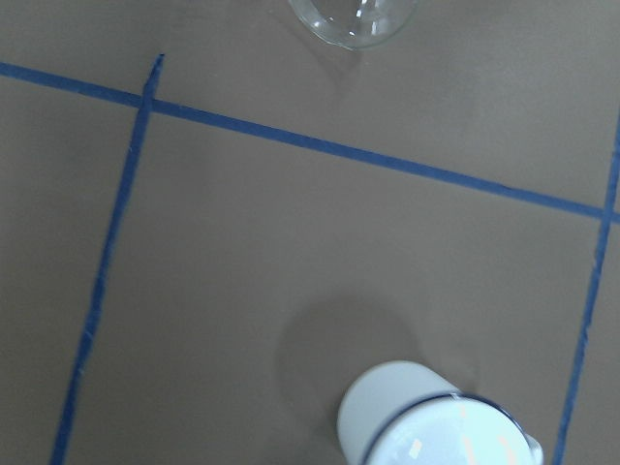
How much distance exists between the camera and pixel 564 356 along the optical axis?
38.9 centimetres

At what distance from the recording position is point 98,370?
337 millimetres

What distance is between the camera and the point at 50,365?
1.091 feet

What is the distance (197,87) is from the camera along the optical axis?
0.35m

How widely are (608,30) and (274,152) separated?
31.9 centimetres

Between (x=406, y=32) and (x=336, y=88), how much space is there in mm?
77

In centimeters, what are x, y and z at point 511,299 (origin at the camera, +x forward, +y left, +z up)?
(38.3, -17.2, -5.6)

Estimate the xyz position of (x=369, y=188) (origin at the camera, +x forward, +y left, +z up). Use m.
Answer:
(0.366, -0.048, 0.038)

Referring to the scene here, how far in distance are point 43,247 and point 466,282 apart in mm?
333

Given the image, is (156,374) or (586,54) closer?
(156,374)

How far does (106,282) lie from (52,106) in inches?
5.40

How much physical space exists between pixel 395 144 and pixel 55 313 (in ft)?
0.96

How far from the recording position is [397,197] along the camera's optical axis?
369mm

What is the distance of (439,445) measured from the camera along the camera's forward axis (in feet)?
0.87

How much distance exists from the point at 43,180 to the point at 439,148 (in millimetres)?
310

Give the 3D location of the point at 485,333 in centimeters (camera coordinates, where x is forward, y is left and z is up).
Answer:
(38.0, -14.8, -8.4)

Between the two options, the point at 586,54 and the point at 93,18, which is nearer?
the point at 93,18

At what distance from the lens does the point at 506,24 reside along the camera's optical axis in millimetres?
383

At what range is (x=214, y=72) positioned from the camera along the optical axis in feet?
1.15

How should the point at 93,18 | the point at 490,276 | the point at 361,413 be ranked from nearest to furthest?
the point at 361,413 < the point at 93,18 < the point at 490,276

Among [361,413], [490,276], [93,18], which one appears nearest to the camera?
[361,413]

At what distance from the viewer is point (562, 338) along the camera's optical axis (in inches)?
15.32

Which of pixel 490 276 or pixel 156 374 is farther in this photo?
pixel 490 276
